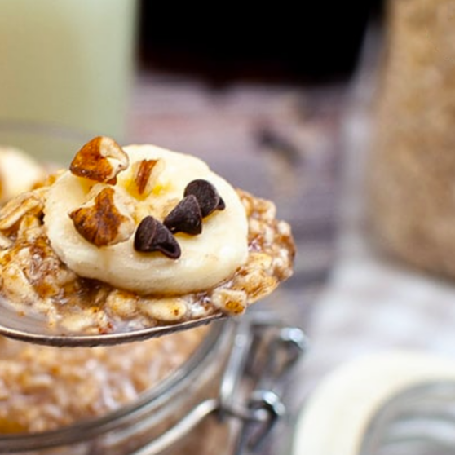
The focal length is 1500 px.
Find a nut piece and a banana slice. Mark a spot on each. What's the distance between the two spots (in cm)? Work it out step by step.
Nut piece: at (103, 219), depth ≈ 22.2 cm
Banana slice: at (156, 204), depth ≈ 23.1 cm
Gap in the image plane ≈ 0.8 cm
Depth gap = 23.1 − 22.2 = 0.9 cm
Straight-line distance = √(gap in the image plane² + depth gap²) = √(0.8² + 0.9²) = 1.2 cm
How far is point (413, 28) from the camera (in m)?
0.345
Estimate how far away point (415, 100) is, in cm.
34.8
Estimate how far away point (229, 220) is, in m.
0.232
